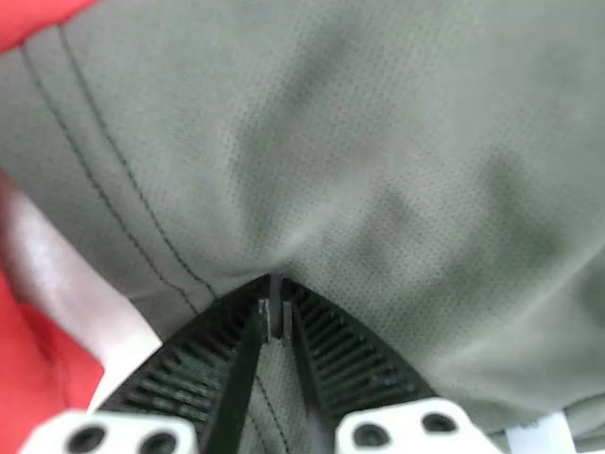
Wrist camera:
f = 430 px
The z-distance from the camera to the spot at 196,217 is thirteen centimetres.
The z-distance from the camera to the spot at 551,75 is thirteen centimetres.
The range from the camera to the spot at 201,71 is twelve centimetres.
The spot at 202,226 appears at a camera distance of thirteen centimetres.
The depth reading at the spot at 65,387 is twelve centimetres.
